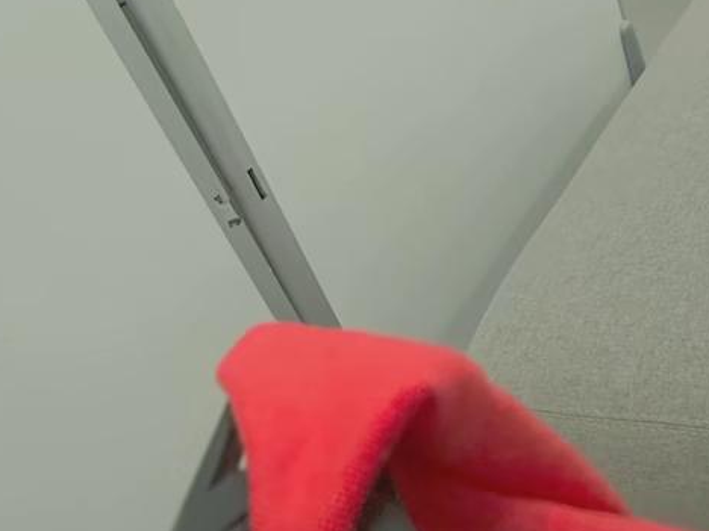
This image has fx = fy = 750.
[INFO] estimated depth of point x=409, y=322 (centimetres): 97.0
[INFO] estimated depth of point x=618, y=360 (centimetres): 54.6
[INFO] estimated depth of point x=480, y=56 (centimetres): 110.3
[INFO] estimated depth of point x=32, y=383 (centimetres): 57.8
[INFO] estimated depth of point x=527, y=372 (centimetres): 58.2
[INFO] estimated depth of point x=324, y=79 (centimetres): 85.6
